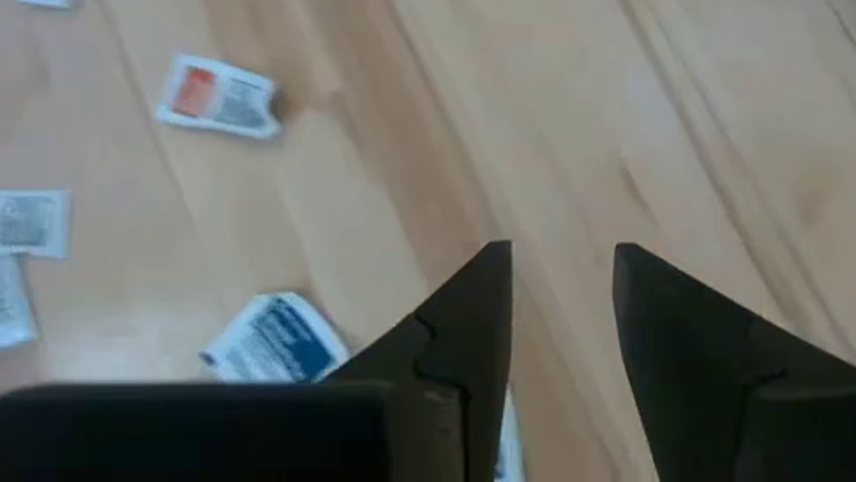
What advance is still needed to bring the fingertips level with the crinkled white printed packet near 7,223?
Around 141 millimeters to go.
Figure out whether the crinkled white printed packet near 7,223 lies left or right of the hand.
I'm going with left.
